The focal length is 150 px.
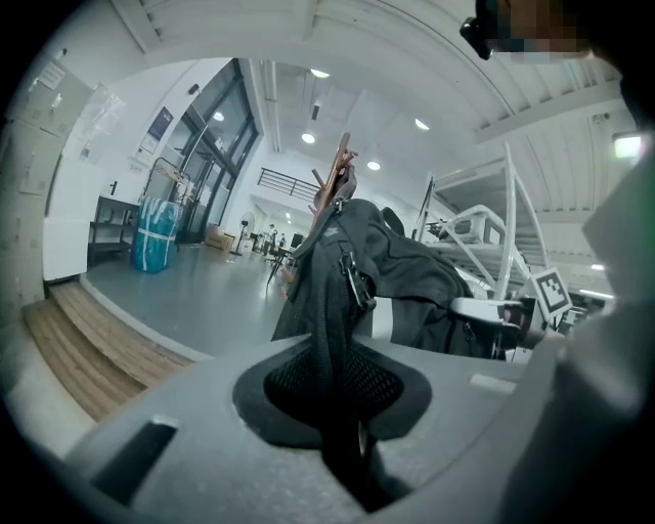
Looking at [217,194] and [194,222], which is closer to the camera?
[194,222]

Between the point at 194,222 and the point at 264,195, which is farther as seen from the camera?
the point at 264,195

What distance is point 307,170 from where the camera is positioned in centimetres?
594.6

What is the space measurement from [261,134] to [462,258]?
669.9cm

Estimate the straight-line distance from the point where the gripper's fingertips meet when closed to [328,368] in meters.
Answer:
0.030

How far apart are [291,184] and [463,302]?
6.706 metres

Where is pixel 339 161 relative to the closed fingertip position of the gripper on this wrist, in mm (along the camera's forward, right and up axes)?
(466, 42, 455)

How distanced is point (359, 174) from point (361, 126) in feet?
7.079

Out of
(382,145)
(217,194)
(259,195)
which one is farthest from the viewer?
(259,195)

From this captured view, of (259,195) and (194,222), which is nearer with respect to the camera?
(194,222)

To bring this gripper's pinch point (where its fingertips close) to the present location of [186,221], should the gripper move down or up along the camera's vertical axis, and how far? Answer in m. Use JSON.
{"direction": "up", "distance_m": 0.950}

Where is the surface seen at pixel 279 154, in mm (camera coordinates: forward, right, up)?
(5642, -1982, 4397)

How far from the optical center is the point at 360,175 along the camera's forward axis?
236.87 inches

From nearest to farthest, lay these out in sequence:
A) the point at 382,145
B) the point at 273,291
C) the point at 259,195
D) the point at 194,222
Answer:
the point at 273,291, the point at 194,222, the point at 382,145, the point at 259,195

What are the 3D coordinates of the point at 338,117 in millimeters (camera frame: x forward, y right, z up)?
(3839, 352, 4431)

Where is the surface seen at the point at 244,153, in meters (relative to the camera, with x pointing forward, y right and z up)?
(4.383, -2.882, 3.667)

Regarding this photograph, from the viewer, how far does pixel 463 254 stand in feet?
2.618

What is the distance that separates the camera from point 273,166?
5653 mm

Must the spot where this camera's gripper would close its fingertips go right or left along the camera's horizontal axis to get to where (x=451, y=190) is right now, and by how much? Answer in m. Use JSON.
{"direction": "right", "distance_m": 0.845}

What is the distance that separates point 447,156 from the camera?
12.410 feet

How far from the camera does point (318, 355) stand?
0.287 ft

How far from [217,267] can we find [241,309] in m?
1.552

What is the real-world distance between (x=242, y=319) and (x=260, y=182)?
592.2cm

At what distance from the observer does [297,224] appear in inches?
266.70

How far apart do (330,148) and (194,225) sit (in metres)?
5.457

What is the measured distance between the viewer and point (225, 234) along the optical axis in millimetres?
4131

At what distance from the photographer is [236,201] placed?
15.524ft
